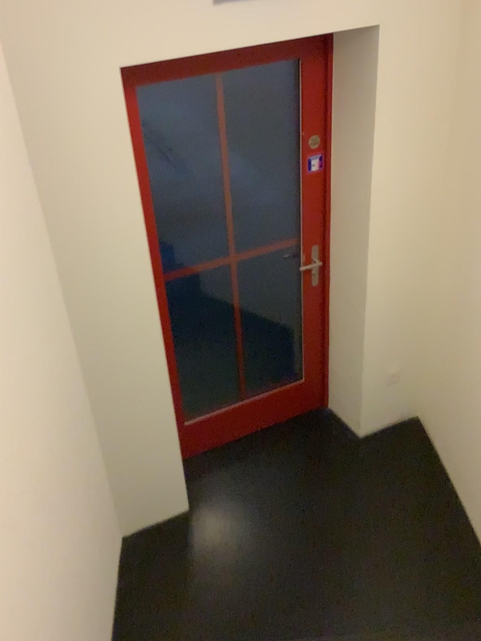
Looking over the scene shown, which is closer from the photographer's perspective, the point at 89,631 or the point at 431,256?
the point at 89,631

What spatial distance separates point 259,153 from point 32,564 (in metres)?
2.85

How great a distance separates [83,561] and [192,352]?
86.2 inches

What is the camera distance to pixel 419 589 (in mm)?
2790

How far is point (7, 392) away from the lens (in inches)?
66.6

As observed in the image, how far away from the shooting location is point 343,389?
3637 millimetres

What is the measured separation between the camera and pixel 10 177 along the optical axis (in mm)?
1876

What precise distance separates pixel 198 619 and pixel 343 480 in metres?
1.04

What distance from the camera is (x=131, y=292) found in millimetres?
2534

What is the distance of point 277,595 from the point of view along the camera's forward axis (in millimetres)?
2808

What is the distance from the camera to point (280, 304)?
4.40m

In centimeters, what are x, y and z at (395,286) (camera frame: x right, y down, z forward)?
(76, -17, 320)

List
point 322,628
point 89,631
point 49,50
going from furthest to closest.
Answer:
point 322,628 > point 89,631 > point 49,50

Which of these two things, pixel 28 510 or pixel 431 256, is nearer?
pixel 28 510

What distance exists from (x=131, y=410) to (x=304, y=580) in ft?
3.49

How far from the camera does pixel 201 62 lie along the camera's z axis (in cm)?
234

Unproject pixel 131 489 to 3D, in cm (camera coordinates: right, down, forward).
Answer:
(-50, 78, 300)

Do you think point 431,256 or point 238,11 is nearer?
point 238,11

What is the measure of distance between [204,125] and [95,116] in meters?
2.11

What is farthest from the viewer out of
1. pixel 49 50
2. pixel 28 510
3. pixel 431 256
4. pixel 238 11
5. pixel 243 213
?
pixel 243 213

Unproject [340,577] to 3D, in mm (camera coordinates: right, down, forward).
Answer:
(440, 1126, 2871)

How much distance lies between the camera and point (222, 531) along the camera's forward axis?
3.13 m

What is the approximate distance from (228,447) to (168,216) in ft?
5.14
